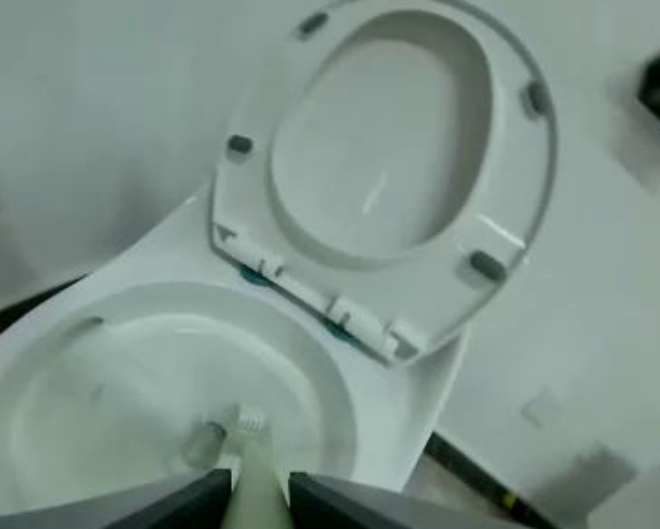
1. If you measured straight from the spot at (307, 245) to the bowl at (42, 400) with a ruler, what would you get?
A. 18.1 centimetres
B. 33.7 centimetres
B
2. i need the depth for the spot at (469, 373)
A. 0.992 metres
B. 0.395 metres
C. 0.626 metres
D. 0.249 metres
C
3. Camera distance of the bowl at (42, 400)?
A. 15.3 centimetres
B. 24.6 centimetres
A
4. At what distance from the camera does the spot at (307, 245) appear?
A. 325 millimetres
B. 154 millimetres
A
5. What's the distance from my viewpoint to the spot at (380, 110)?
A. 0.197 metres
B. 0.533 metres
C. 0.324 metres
C
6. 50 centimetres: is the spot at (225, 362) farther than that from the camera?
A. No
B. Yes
A
